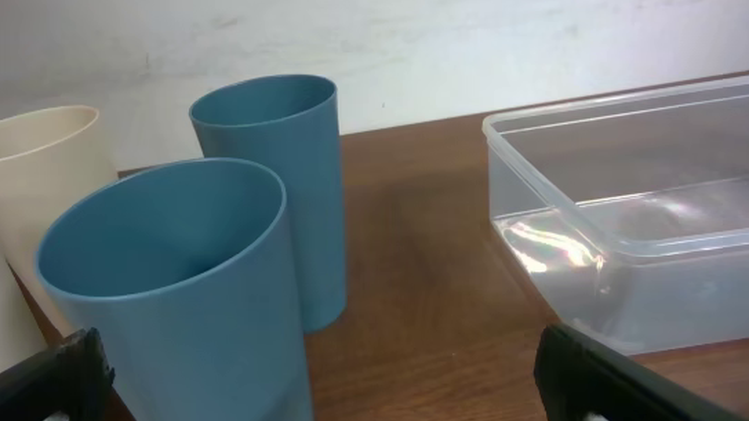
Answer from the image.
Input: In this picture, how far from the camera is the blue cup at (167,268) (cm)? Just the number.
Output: 23.0
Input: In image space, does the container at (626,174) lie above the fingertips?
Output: yes
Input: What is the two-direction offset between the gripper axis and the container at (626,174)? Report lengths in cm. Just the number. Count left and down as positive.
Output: [-27.1, 9.1]
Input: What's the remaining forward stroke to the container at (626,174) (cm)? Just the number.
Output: 29.7
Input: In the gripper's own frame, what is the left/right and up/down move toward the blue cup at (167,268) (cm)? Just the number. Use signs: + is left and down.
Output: [8.1, 6.5]
